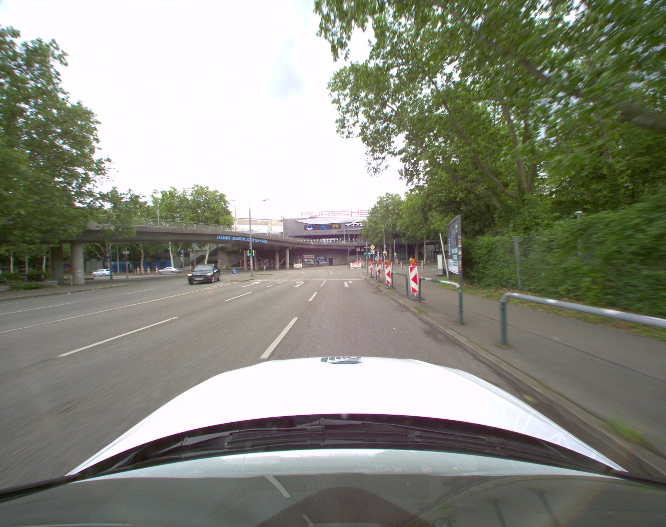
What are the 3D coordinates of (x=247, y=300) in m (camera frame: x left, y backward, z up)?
(3.75, -10.34, -1.56)

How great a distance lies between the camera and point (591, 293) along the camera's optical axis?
624 cm

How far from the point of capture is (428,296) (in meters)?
9.80

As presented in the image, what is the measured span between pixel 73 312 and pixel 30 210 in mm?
10185

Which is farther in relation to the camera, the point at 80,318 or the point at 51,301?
the point at 51,301

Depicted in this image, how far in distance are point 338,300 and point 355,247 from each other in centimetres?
7025

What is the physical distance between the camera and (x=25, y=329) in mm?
6199

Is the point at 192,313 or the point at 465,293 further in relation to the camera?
the point at 465,293

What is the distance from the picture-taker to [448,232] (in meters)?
14.9

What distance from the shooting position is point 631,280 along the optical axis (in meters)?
5.21

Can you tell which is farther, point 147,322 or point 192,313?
point 192,313

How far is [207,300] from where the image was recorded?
10474 mm

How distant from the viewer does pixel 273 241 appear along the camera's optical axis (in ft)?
168

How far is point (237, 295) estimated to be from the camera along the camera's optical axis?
38.2ft

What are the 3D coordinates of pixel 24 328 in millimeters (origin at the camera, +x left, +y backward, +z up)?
(8005, -6372, -1673)

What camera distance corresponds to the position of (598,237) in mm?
5741

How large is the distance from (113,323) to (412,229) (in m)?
56.3

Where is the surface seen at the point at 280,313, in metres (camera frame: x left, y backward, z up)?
(1.71, -7.45, -1.52)

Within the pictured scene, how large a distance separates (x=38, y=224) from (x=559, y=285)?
85.8 feet

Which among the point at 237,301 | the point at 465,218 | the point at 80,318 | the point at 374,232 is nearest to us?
the point at 80,318

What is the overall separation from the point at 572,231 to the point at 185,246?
8513cm

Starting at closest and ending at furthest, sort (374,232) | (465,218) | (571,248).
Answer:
(571,248) < (465,218) < (374,232)

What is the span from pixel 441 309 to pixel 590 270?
145 inches
